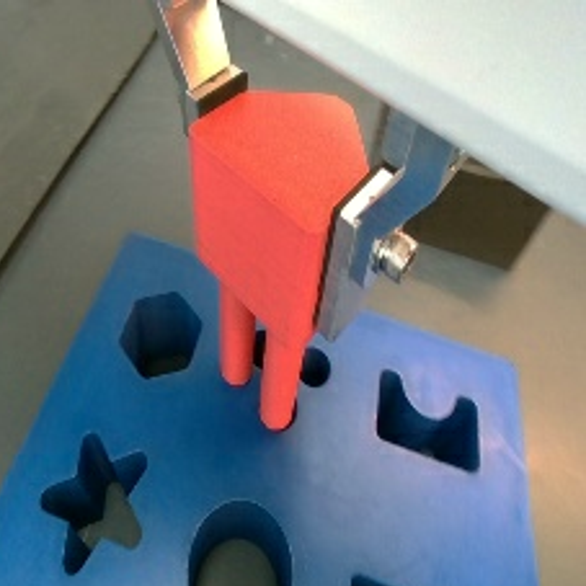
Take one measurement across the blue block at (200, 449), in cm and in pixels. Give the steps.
Physical size ≈ 24.0 cm
Edges: (21, 449), (522, 449)
Size in the image = 522 - 21 = 501 px
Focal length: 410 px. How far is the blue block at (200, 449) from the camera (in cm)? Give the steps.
Depth = focal length · physical size / size in the image = 410 · 24.0 / 501 = 19.6 cm
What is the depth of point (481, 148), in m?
0.07
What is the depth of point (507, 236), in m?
0.30
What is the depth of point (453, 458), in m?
0.22
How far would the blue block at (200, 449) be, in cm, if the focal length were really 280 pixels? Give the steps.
Depth = focal length · physical size / size in the image = 280 · 24.0 / 501 = 13.4 cm
